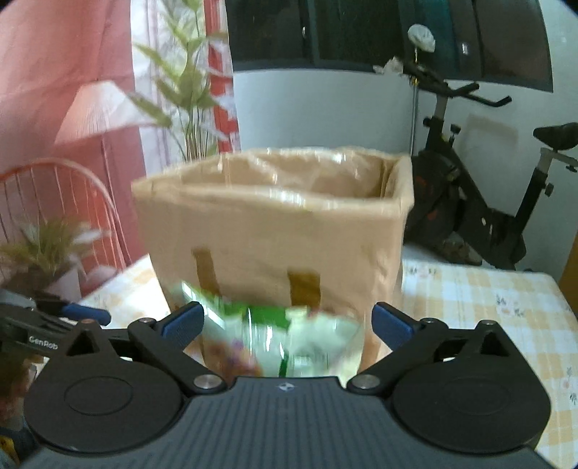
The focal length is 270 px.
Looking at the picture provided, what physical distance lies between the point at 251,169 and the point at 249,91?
2.749 ft

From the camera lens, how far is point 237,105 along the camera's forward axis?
3.439 ft

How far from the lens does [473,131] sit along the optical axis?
42.24 inches

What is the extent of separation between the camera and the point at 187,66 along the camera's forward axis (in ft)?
1.967

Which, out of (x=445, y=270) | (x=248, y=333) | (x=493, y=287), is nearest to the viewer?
(x=248, y=333)

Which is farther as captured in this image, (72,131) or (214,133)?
(214,133)

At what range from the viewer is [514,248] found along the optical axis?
2.718 ft

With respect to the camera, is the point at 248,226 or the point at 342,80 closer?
the point at 248,226

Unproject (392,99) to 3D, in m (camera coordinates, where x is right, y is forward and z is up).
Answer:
(0.613, 1.326, 0.813)

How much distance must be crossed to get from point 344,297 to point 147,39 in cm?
71.5

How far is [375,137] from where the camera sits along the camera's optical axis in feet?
4.547

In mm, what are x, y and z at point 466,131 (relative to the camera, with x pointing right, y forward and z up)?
(954, 1112, 575)

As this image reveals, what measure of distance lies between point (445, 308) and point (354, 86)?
1.272 m

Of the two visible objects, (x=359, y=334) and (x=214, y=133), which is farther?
(x=214, y=133)

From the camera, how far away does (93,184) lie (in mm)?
459

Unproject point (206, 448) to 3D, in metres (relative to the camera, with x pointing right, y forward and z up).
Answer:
(-0.014, 0.036, -0.037)

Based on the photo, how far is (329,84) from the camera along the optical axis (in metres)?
1.181

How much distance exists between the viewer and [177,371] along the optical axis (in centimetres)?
5.9

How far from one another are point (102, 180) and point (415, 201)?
1.368 metres

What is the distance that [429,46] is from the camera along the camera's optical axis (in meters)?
1.132

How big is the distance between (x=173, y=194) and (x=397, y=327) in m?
0.224

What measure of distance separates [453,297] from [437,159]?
96.5 cm

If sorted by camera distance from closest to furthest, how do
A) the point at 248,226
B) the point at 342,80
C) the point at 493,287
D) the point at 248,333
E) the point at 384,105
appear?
the point at 248,333
the point at 248,226
the point at 493,287
the point at 342,80
the point at 384,105
